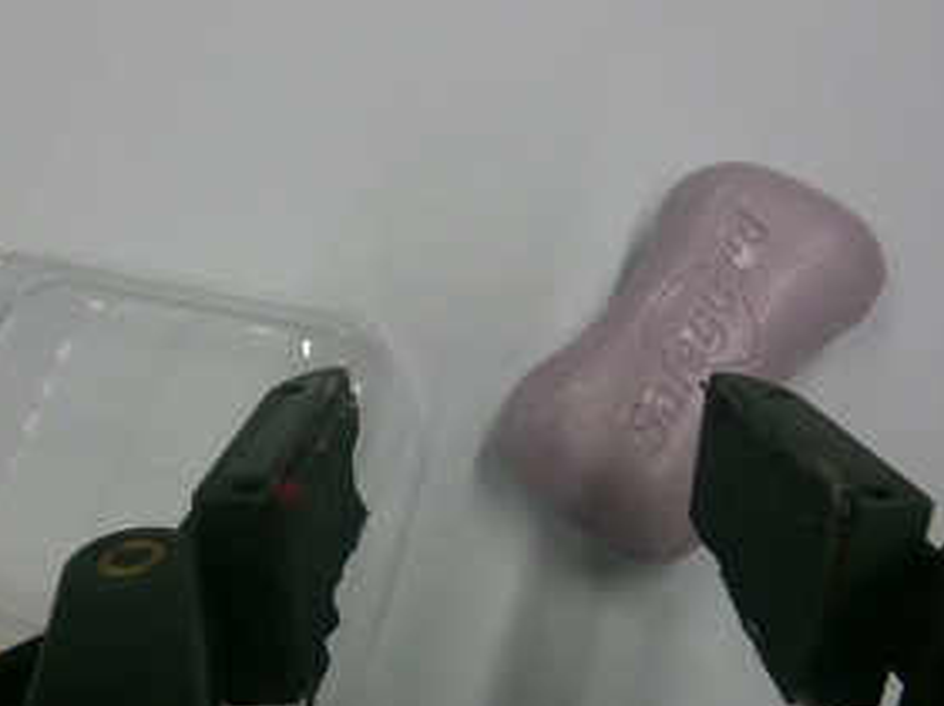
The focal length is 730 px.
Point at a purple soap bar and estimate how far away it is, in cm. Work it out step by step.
Position in the image: (760, 277)
Endpoints: (569, 515), (807, 189)
Span in the image = √((807 - 569)² + (515 - 189)²) = 404 px
Actual span ≈ 8.5 cm
Depth = focal length × actual span / span in the image = 730 × 8.5 / 404 = 15.4 cm
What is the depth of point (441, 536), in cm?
17.5
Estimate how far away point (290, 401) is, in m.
0.093
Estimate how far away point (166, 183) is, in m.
0.221
